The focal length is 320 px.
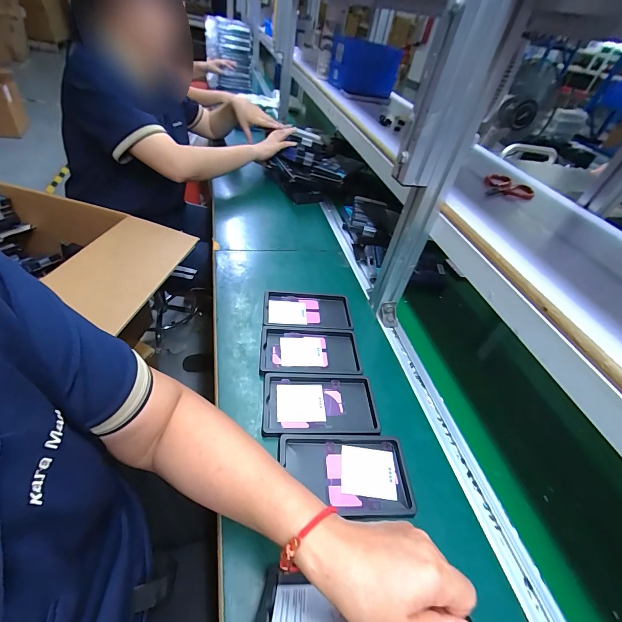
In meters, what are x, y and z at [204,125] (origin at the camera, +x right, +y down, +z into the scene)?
(-0.373, -0.649, 1.107)

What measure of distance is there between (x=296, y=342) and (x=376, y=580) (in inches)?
13.81

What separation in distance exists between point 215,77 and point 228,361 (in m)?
1.867

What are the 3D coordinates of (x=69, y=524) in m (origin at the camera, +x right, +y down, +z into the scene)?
(-0.162, 0.143, 0.212)

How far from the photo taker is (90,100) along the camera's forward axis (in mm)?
713

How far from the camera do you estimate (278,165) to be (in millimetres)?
937

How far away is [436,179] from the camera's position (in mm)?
445

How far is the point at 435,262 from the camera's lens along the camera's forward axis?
72.7 centimetres

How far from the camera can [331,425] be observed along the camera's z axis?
0.432 m

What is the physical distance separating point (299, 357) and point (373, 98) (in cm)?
83.1

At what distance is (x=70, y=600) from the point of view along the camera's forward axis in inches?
8.17

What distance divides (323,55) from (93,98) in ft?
2.418

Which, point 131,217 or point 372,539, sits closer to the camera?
point 372,539

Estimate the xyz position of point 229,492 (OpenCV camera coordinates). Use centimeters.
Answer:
(-7.0, 15.7, 27.3)

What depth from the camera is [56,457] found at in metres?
0.208

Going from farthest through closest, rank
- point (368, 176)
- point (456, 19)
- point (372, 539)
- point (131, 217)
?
1. point (368, 176)
2. point (131, 217)
3. point (456, 19)
4. point (372, 539)

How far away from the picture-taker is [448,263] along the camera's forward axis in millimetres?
763

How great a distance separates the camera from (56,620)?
19.3 centimetres

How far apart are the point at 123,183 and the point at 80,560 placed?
0.907 metres

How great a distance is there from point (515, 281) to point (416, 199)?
0.186 metres

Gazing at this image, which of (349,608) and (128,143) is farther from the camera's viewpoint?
(128,143)

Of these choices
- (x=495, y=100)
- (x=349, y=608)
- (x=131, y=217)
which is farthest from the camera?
(x=131, y=217)

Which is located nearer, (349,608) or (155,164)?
(349,608)
